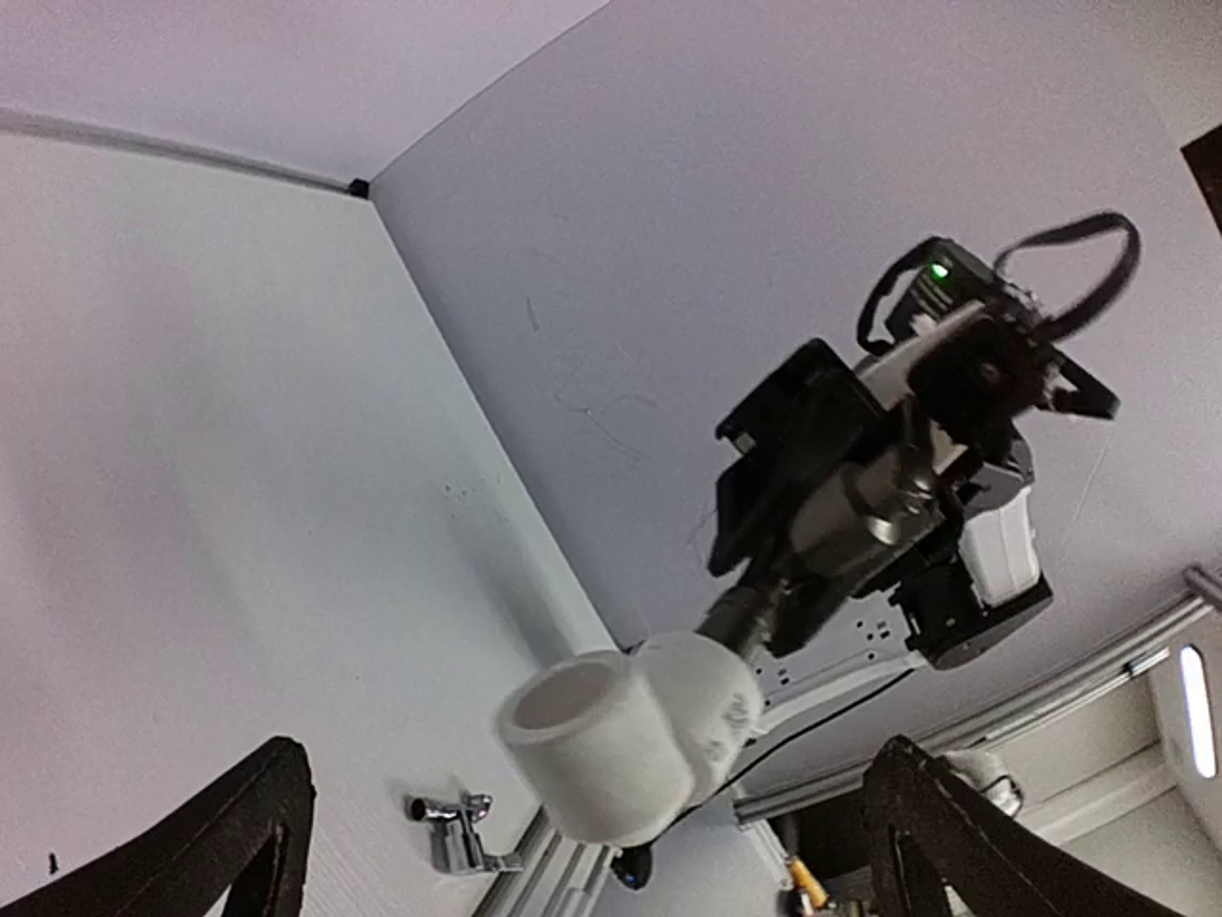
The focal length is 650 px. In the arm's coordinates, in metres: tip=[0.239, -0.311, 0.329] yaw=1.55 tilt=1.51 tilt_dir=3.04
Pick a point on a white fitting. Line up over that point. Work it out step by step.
White fitting: pixel (587, 736)
Spot straight below the gripper: (75, 889)
Error right in the picture ≈ 0.013 m
Error up in the picture ≈ 0.018 m
Picture right, in the arm's axes = (cos(yaw), sin(yaw)) = (cos(1.55), sin(1.55)) = (0.021, 1.000)
Picture up, in the arm's axes = (-sin(yaw), cos(yaw)) = (-1.000, 0.021)
Move = error right × picture right + error up × picture up = 0.013 × (0.021, 1.000) + 0.018 × (-1.000, 0.021) = (-0.018, 0.013) m
New position = tip + move = (0.239, -0.311) + (-0.018, 0.013) = (0.221, -0.298) m
Distance to move = √((-0.018)² + 0.013²) = 0.022 m
Lined up before moving (within 0.02 m)? 0.022 ≥ 0.02, so no
